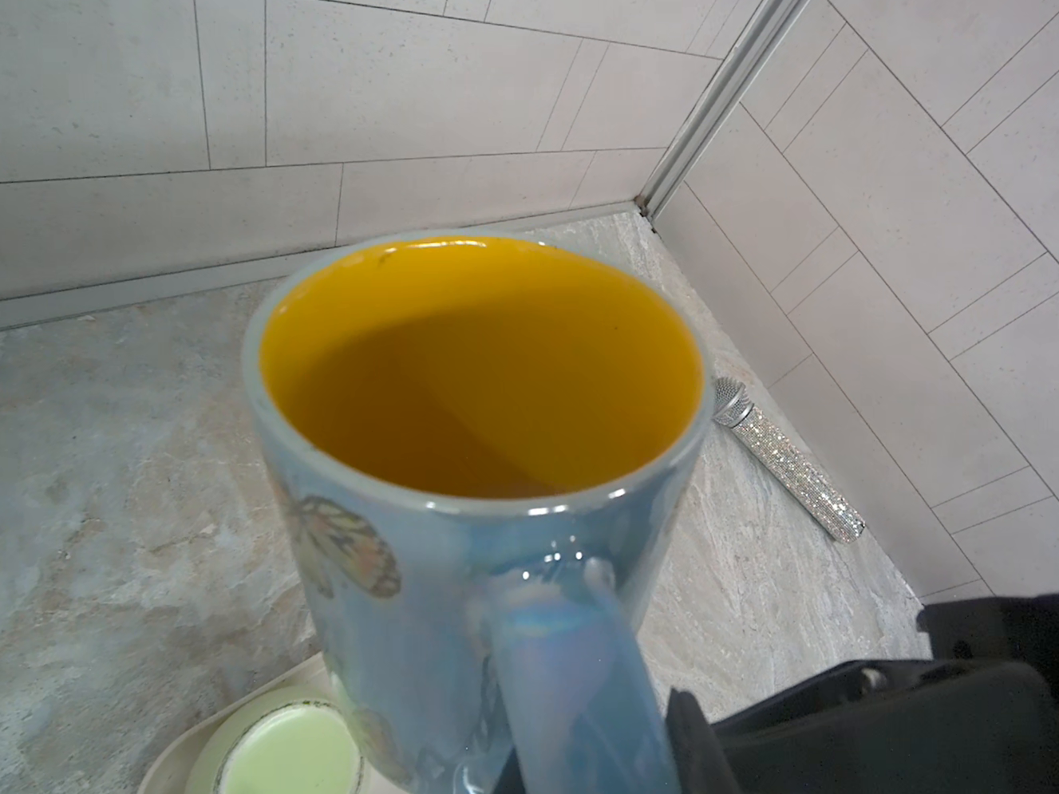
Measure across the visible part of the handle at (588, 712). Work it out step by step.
Actual size ≈ 1.9 cm
Opposite edges: (511, 731), (654, 697)
Size in the image = √((654 - 511)² + (731 - 697)²) = 147 px
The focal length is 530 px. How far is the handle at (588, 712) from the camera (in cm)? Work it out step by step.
Distance = focal length × actual size / size in the image = 530 × 1.9 / 147 = 6.9 cm
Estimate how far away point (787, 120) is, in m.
0.66
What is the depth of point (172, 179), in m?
0.38
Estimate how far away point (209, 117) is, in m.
0.36
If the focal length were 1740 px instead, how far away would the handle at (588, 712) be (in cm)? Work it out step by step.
Distance = focal length × actual size / size in the image = 1740 × 1.9 / 147 = 22.5 cm
